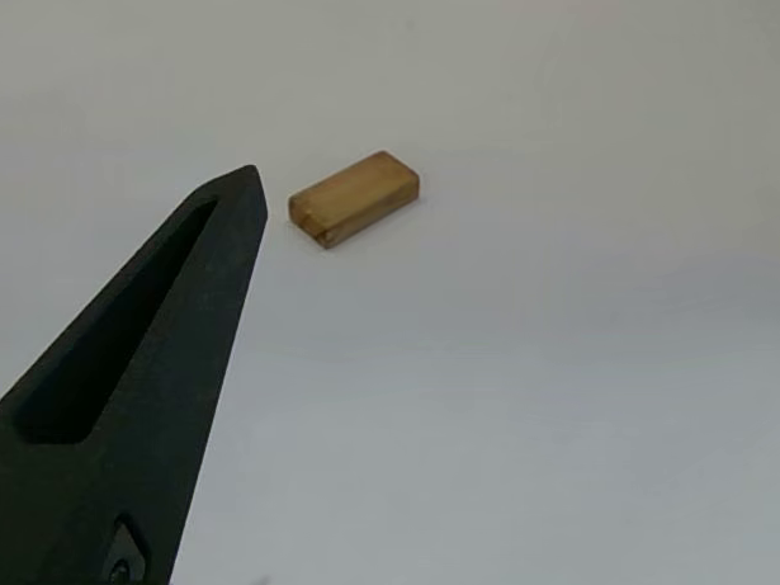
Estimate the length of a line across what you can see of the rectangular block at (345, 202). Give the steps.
Actual size ≈ 6.3 cm
Endpoints: (301, 227), (409, 167)
Apparent size = √((409 − 301)² + (227 − 167)²) = 124 px
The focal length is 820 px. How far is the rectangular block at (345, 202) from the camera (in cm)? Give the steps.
Distance from the camera = focal length × actual size ÷ apparent size = 820 × 6.3 ÷ 124 = 41.7 cm
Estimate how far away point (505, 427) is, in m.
0.32
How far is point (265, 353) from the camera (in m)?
0.33
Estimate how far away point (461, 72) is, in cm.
51.8
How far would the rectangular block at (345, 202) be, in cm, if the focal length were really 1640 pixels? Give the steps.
Distance from the camera = focal length × actual size ÷ apparent size = 1640 × 6.3 ÷ 124 = 83.3 cm
